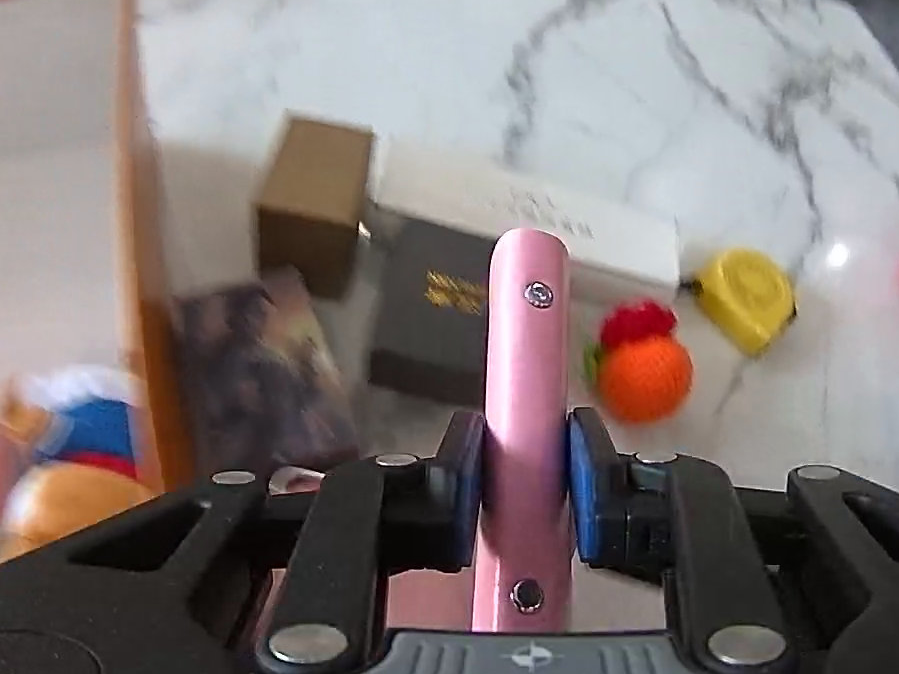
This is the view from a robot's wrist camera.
**Does the picture card at (259, 370) appear somewhere other than left of the photo's centre?
A) no
B) yes**
A

**If air were blown at the picture card at (259, 370) from the photo's middle outward, which way would the picture card at (259, 370) be pushed, right or left?
A) left
B) right**
A

**Facing the same way as the lens, would the brown box at (312, 205) be off to your right or left?
A) right
B) left**
B

